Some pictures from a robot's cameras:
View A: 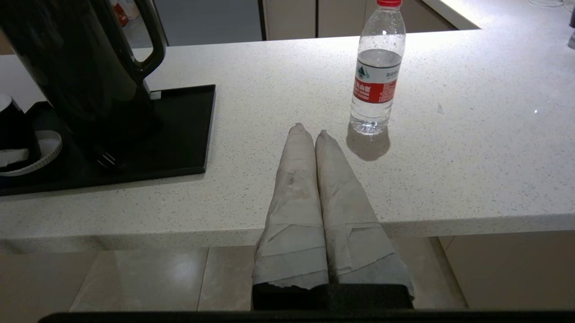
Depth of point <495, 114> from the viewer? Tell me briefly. Around 483 mm.
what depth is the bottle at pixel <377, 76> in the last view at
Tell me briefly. Somewhere near 395 mm.
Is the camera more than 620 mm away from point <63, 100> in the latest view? No
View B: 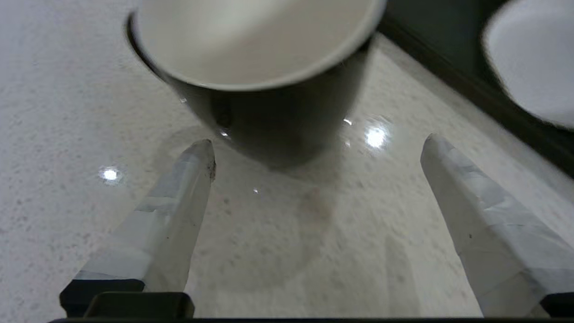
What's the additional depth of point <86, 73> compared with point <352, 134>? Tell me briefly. Around 52 mm, I think.
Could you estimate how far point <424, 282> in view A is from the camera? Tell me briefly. 1015 mm from the camera.
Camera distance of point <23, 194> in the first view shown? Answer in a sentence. Its depth is about 408 mm.
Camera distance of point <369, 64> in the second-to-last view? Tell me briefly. 391 mm from the camera.
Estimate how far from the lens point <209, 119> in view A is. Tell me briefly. Looks like 497 mm.
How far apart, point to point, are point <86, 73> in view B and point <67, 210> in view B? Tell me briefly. 115 mm
